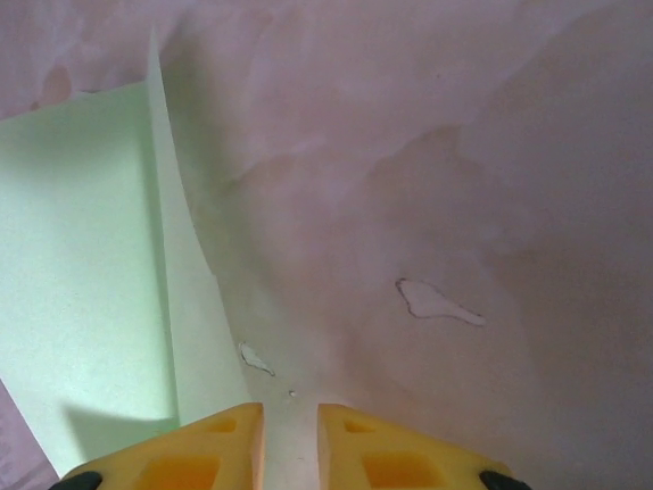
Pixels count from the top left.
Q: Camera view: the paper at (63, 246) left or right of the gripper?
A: left
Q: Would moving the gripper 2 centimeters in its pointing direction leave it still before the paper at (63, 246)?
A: Yes
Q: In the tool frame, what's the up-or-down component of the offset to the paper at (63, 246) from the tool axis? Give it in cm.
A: up by 1.7
